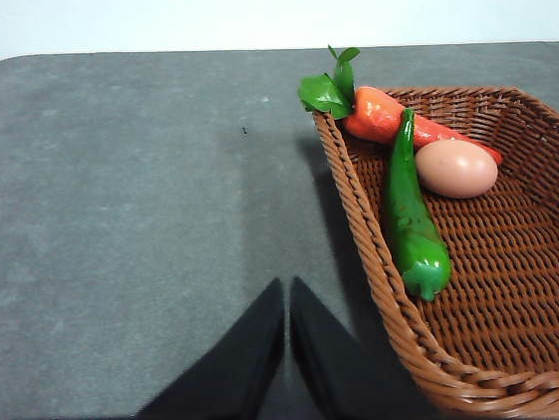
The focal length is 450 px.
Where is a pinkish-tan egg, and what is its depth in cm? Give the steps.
Location: (455, 168)
Opposite edges: (418, 169), (496, 169)
Apparent size = 496 - 418 = 78 px
True size ~ 5.6 cm
Distance = focal length * true size / apparent size = 450 * 5.6 / 78 = 32.3 cm
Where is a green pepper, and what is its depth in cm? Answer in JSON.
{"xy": [418, 247], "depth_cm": 25.8}
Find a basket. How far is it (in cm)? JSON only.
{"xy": [504, 342], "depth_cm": 24.6}
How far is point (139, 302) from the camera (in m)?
0.276
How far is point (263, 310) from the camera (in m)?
0.100
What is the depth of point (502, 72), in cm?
65.5
